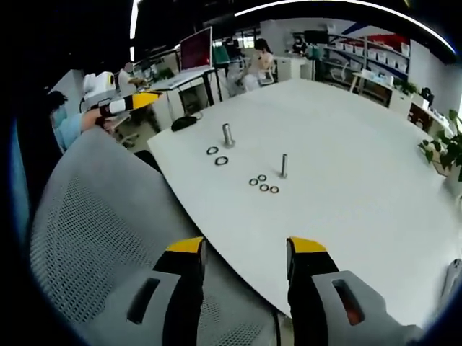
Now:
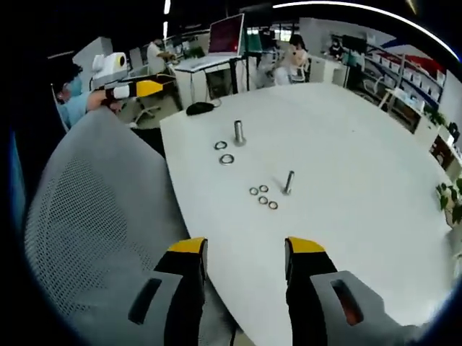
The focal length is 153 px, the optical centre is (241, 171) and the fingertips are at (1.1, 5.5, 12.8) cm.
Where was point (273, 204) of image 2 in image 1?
[274, 188]
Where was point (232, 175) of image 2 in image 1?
[229, 173]
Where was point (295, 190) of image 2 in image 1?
[290, 173]
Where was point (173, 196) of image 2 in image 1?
[178, 204]
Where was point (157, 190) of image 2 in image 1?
[161, 202]
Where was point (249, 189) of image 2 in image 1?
[249, 181]
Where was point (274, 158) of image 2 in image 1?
[265, 151]
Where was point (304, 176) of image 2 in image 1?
[296, 161]
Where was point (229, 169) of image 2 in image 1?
[225, 169]
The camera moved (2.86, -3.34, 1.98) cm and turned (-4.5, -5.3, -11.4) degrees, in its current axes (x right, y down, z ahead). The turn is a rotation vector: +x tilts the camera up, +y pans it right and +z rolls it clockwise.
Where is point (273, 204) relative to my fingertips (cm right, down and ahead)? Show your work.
In image 1: (274, 188)
Lens distortion: small
Without the rotation = (274, 188) rotated by (4.5, 5.3, 11.4) degrees = (286, 184)
Parallax in y = 184 - 204 = -20 px
Pixels from centre = 184 - 171 = 13 px
Depth = (focal length × move down - pixels from centre × move ahead) / parallax = (153 × (-3.34) - 13 × 1.98) / (-20) = (-511.02 - 25.74) / (-20) = -536.76 / (-20) = 26.8 cm
Right of the camera ≈ 5.8 cm
Down from the camera ≈ 5.9 cm
From the fingertips = (right, down, depth) - fingertips = (5.8, 5.9, 26.8) - (1.1, 5.5, 12.8) = (4.7, 0.4, 14.0) cm
Between the fingers? no
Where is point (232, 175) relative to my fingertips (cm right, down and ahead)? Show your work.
In image 1: (229, 173)
Lens distortion: small
Without the rotation = (229, 173) rotated by (4.5, 5.3, 11.4) degrees = (244, 160)
Parallax in y = 160 - 175 = -15 px
Pixels from centre = 160 - 171 = -11 px
Depth = (focal length × move down - pixels from centre × move ahead) / parallax = (153 × (-3.34) - (-11) × 1.98) / (-15) = (-511.02 - (-21.78)) / (-15) = -489.24 / (-15) = 32.6 cm
Right of the camera = (x - centre x) × depth / focal length = (232 - 241) × 32.6 / 153 = -1.9 cm
Down from the camera = (y - centre y) × depth / focal length = (175 - 171) × 32.6 / 153 = 0.9 cm
From the fingertips = (right, down, depth) - fingertips = (-1.9, 0.9, 32.6) - (1.1, 5.5, 12.8) = (-3.0, -4.6, 19.8) cm
Between the fingers? no
